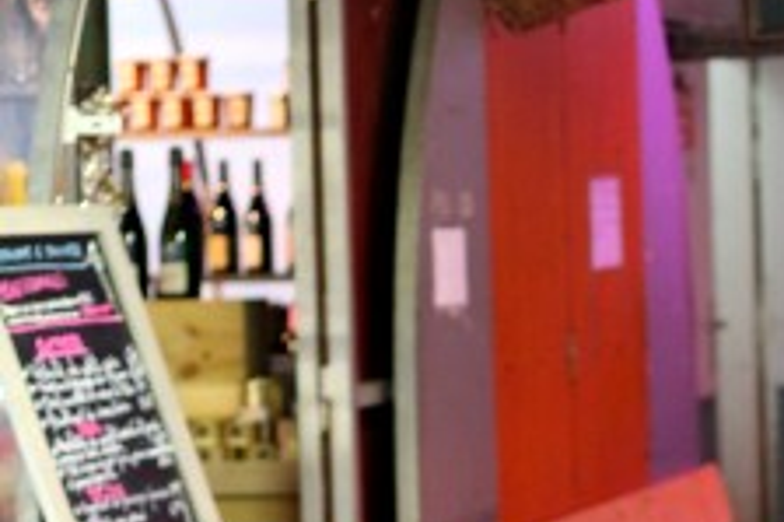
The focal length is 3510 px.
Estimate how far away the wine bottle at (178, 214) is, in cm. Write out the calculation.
Edge pixels: (181, 150), (180, 298)
Physical span ≈ 37.0 cm
Span in pixels = √((181 - 180)² + (298 - 150)²) = 148 px
Depth = focal length × physical span / span in pixels = 3510 × 37.0 / 148 = 877.5 cm
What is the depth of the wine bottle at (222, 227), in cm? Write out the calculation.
Edge pixels: (222, 161), (222, 280)
Physical span ≈ 31.3 cm
Span in pixels = 280 - 161 = 119 px
Depth = focal length × physical span / span in pixels = 3510 × 31.3 / 119 = 923.2 cm
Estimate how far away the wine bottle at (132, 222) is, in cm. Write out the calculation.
Edge pixels: (121, 153), (145, 295)
Physical span ≈ 35.4 cm
Span in pixels = √((145 - 121)² + (295 - 153)²) = 144 px
Depth = focal length × physical span / span in pixels = 3510 × 35.4 / 144 = 862.9 cm
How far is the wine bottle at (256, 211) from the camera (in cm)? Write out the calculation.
Edge pixels: (258, 160), (257, 278)
Physical span ≈ 31.3 cm
Span in pixels = √((258 - 257)² + (278 - 160)²) = 118 px
Depth = focal length × physical span / span in pixels = 3510 × 31.3 / 118 = 931.0 cm
